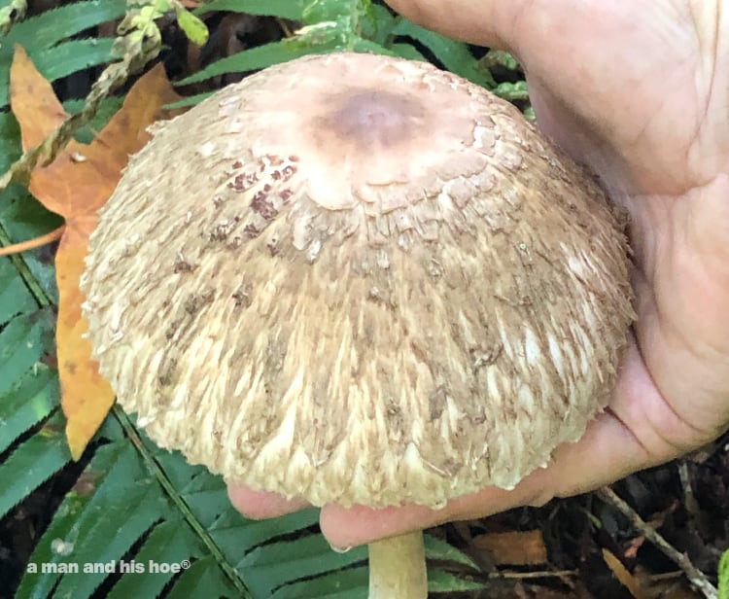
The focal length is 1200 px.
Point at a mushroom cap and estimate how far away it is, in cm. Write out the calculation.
Pixel: (358, 287)
Edges: (89, 264), (630, 310)
Size in the image = sqrt((630 - 89)^2 + (310 - 264)^2) = 543 px
Actual size ≈ 11.6 cm
Distance = focal length * actual size / size in the image = 1200 * 11.6 / 543 = 25.6 cm
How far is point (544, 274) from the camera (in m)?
0.261
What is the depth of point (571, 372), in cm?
26.1
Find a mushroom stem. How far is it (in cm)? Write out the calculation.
Pixel: (398, 568)
Edges: (392, 598), (405, 534)
Size in the image = sqrt((405 - 392)^2 + (598 - 534)^2) = 65 px
Actual size ≈ 1.8 cm
Distance = focal length * actual size / size in the image = 1200 * 1.8 / 65 = 33.2 cm
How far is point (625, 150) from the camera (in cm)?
30.5
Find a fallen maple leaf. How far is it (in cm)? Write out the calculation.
Pixel: (80, 210)
Edges: (24, 52), (77, 458)
Size in the image = sqrt((77 - 24)^2 + (458 - 52)^2) = 409 px
Actual size ≈ 11.7 cm
Distance = focal length * actual size / size in the image = 1200 * 11.7 / 409 = 34.3 cm
